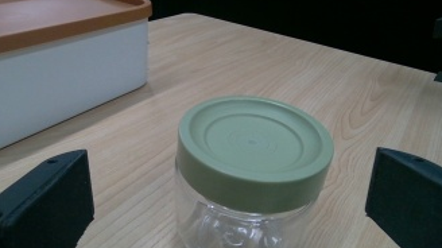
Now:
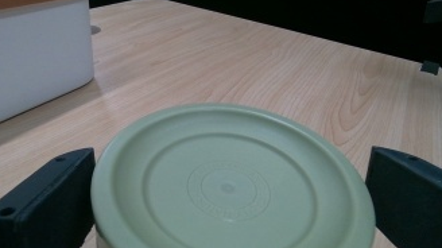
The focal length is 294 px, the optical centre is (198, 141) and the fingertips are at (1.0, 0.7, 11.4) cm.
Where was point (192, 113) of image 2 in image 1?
[230, 101]
